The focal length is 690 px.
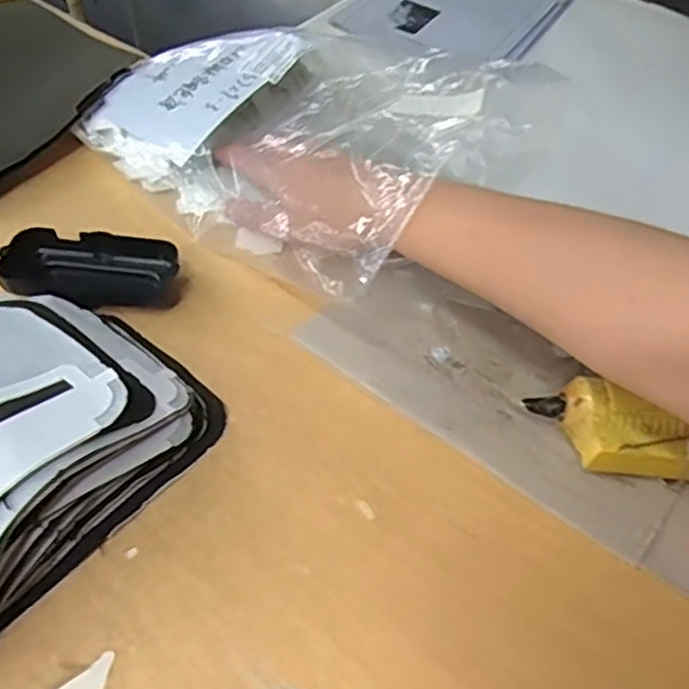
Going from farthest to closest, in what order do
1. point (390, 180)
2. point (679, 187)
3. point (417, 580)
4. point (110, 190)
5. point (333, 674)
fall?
point (679, 187)
point (110, 190)
point (390, 180)
point (417, 580)
point (333, 674)

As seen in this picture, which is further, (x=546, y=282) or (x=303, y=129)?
(x=303, y=129)

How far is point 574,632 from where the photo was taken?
0.34 metres

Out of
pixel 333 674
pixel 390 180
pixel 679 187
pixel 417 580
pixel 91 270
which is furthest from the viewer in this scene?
pixel 679 187

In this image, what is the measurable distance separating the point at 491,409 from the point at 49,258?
0.30m

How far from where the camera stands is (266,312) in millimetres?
460

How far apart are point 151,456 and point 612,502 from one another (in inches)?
9.89

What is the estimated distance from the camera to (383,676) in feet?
1.07

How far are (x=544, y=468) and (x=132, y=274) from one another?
291 mm

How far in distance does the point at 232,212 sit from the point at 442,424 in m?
0.21

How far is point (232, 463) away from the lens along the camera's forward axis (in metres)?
0.39

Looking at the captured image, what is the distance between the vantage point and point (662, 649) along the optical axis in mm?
338

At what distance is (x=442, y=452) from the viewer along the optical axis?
399 millimetres

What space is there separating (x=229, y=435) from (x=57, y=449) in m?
0.11

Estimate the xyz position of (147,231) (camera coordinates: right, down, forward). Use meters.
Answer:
(-0.142, -0.082, 0.499)

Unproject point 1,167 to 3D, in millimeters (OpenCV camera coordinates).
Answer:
(-247, -127, 497)

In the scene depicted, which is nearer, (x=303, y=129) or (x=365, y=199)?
(x=365, y=199)

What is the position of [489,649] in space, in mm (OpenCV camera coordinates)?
(71, 149, 338)

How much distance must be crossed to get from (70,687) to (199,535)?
8.9 centimetres

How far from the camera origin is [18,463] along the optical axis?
0.994 feet

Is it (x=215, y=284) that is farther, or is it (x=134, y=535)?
(x=215, y=284)

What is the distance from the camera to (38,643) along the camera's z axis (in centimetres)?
32.4

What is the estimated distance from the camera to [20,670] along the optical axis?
316 millimetres
